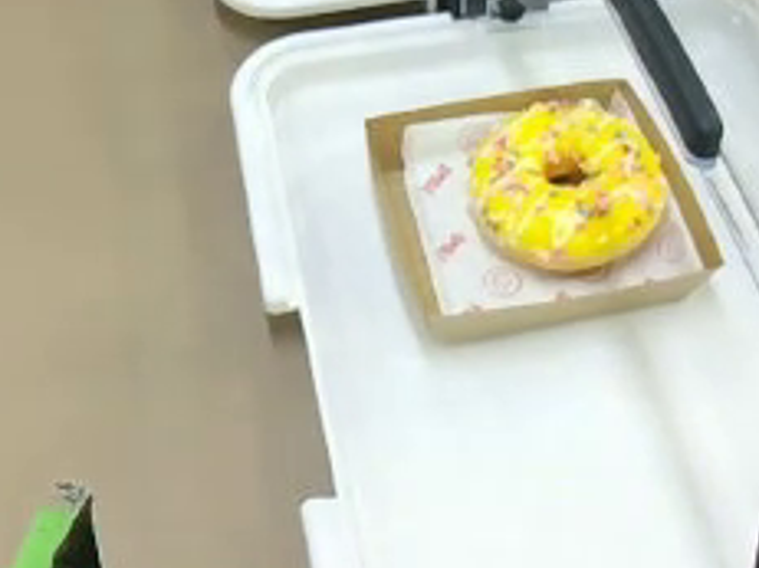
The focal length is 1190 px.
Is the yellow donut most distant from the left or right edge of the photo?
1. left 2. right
1
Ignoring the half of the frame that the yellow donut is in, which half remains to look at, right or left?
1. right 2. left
2
